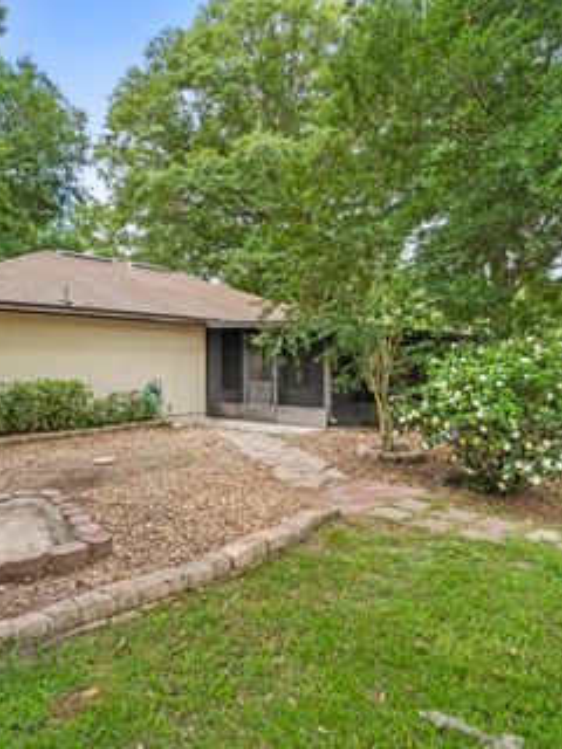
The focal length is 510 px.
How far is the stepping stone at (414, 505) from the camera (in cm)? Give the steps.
Edge pixels: (395, 501), (427, 509)
True size ≈ 31.1 cm
Size in pixels = √((427 − 395)² + (509 − 501)²) = 33 px
Depth = focal length × true size ÷ size in pixels = 510 × 31.1 ÷ 33 = 480.6 cm
